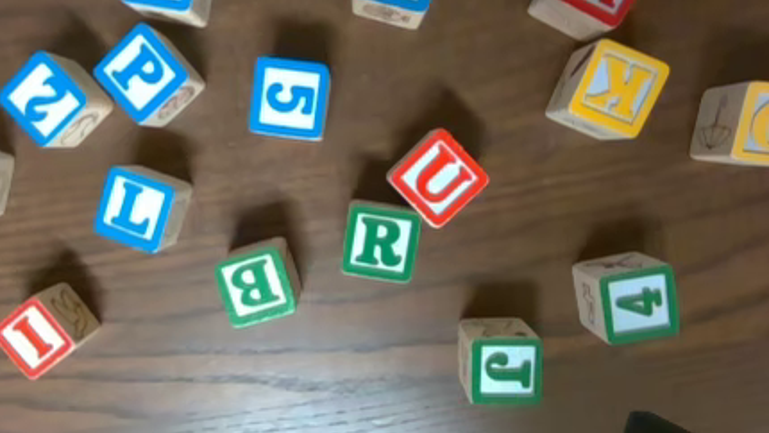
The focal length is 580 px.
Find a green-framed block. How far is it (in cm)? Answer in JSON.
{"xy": [383, 226], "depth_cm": 24.2}
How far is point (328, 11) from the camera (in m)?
0.258
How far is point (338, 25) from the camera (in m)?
0.258
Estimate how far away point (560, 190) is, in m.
0.264
